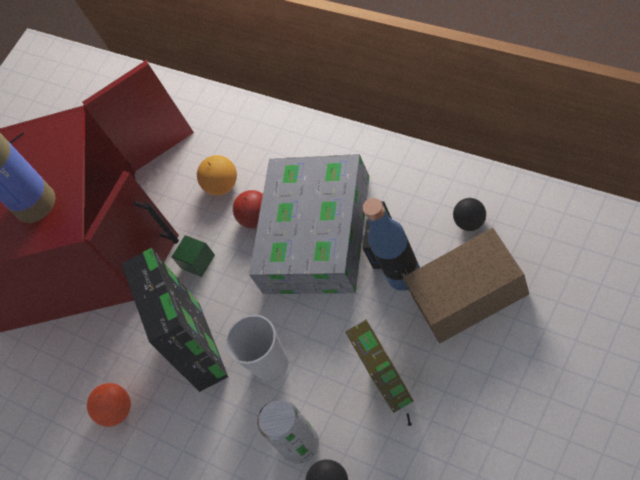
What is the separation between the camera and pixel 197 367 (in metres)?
1.793

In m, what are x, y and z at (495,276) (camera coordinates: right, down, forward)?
(0.278, 0.058, 1.729)

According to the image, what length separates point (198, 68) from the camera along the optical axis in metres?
2.538

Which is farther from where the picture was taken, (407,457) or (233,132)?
(233,132)

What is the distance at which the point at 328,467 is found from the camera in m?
1.662

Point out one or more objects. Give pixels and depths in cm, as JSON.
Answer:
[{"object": "ball", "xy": [469, 214], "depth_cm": 181.8}]

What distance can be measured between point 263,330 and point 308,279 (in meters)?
0.117

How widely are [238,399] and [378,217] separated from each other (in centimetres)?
41.1

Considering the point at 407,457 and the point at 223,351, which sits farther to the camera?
the point at 223,351

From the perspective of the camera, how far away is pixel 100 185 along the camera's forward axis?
83.99 inches

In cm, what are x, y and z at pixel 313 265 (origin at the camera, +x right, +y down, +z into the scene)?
(-1.1, 4.3, 182.8)

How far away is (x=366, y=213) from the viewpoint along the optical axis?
5.453 ft

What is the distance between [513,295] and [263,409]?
0.440m

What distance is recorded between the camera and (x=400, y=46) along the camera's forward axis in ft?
6.654

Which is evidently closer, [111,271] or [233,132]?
[111,271]

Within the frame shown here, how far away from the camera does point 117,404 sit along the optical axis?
182.6 cm

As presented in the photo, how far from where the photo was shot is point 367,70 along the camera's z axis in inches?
85.26

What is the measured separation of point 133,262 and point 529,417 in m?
0.671
